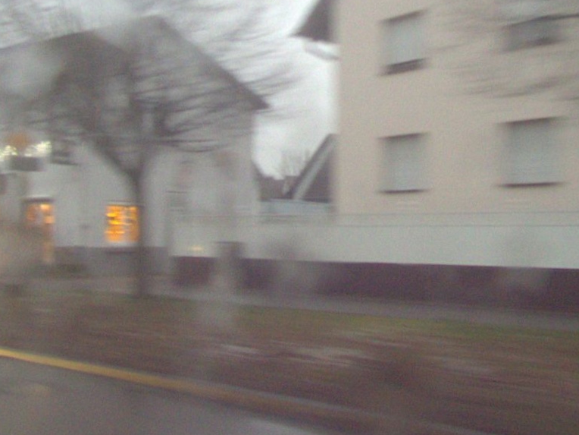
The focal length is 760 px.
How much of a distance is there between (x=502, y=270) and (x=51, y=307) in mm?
7960

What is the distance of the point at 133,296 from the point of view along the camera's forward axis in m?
11.9

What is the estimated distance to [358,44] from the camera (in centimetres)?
1881

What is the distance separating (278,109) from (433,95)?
4440 millimetres

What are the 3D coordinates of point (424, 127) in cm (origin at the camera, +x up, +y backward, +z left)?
(202, -1742, -310)

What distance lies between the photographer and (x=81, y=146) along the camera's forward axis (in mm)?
24494

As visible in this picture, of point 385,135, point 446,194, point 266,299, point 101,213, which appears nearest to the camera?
point 266,299

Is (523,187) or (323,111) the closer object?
(523,187)

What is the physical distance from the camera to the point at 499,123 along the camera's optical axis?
52.7 ft

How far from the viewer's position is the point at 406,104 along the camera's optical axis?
700 inches

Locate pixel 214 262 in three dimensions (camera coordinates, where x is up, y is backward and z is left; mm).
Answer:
(-1039, -18173, 1825)

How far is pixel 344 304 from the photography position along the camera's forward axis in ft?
36.3

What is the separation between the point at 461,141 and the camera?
16.7m

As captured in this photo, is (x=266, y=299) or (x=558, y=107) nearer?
(x=266, y=299)

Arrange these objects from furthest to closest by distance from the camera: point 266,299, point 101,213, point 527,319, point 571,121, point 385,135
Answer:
point 101,213, point 385,135, point 571,121, point 266,299, point 527,319

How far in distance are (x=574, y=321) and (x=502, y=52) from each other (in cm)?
851

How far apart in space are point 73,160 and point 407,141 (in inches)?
474

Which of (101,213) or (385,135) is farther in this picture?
(101,213)

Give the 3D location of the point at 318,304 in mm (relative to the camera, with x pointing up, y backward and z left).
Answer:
(-1238, -11204, -429)

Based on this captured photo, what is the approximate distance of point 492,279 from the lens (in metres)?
14.0

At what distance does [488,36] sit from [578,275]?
222 inches

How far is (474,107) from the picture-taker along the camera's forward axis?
1646cm

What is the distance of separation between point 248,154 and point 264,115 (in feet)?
46.0
